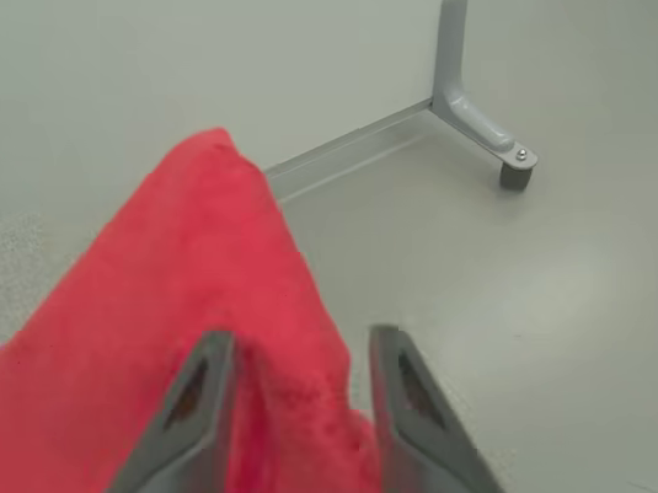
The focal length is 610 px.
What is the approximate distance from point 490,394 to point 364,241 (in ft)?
0.994

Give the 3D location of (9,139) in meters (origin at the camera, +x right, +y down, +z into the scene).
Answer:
(-0.352, -0.119, 0.649)

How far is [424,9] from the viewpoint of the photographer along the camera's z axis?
2.914 feet

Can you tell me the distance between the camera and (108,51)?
0.661m

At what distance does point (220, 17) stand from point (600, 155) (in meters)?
0.577

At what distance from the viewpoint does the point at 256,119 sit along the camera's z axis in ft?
2.741

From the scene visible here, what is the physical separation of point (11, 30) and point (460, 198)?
647 mm

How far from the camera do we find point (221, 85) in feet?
2.533

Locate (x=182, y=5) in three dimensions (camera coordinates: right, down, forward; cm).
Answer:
(-16.3, -26.6, 67.9)

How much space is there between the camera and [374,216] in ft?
3.038

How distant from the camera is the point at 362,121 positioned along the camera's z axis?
95.9 cm

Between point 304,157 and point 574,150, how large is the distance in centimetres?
40.1

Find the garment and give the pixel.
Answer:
(133, 374)

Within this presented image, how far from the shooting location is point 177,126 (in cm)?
76.5

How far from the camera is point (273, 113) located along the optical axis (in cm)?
84.9
